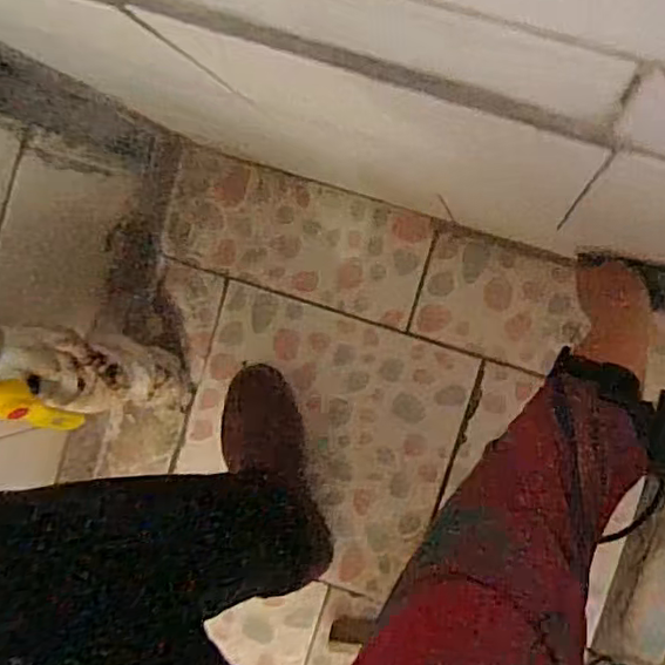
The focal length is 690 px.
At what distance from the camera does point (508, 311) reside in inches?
28.81

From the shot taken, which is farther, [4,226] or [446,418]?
[446,418]

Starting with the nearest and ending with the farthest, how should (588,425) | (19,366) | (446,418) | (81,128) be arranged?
(588,425)
(19,366)
(81,128)
(446,418)

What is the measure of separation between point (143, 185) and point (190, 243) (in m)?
0.077

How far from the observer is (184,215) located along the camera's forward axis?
800 millimetres

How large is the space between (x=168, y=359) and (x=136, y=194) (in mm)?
181

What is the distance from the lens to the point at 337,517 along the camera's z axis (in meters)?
0.787

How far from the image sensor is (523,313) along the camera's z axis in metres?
0.728

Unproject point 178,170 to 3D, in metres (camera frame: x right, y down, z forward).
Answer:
(-0.164, -0.180, 0.791)

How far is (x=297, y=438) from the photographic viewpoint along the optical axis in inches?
31.44

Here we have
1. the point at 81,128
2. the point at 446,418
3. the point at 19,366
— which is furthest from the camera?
the point at 446,418

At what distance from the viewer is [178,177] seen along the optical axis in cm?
79.3

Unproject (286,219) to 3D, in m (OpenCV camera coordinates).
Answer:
(-0.046, -0.125, 0.775)

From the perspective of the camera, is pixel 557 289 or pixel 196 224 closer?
pixel 557 289

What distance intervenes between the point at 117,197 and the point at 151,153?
0.062 meters

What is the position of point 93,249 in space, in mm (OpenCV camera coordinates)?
(-238, -86, 750)

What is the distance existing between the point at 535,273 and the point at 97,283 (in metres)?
0.462

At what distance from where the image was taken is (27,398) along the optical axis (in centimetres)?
63.0

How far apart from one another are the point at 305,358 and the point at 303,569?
0.733 ft

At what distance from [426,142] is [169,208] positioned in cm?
29.6

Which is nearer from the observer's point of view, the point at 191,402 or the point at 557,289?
the point at 557,289

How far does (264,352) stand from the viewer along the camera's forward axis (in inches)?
31.43

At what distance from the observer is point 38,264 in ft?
2.274
